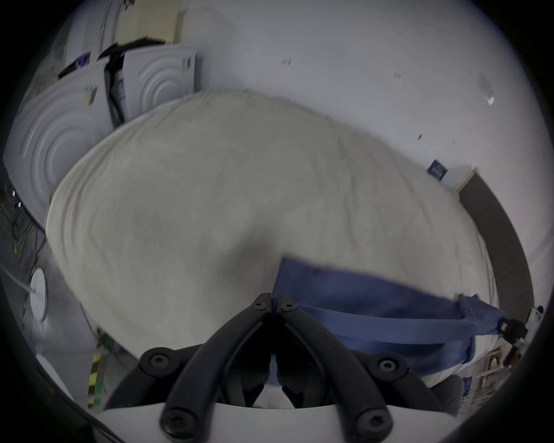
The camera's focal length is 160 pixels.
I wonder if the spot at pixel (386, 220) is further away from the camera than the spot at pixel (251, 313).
Yes
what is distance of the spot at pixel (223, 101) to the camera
~570 mm
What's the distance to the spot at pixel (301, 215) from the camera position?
~269 mm
